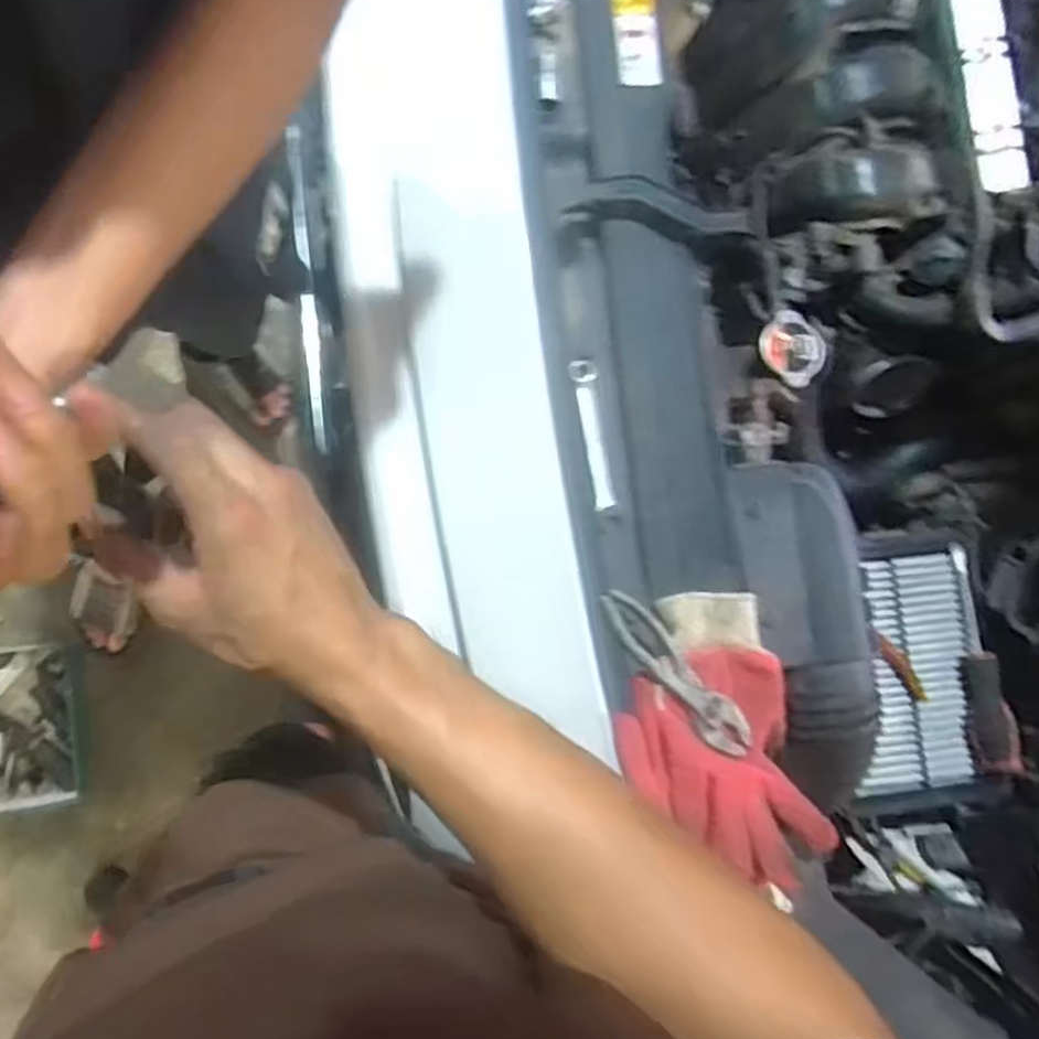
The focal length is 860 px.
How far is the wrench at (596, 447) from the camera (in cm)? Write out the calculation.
Edges: (581, 358), (609, 516)
Actual size across the view ≈ 11.7 cm
Size in pixels = √((609 - 581)² + (516 - 358)²) = 160 px
Depth = focal length · actual size / size in pixels = 860 · 11.7 / 160 = 62.9 cm
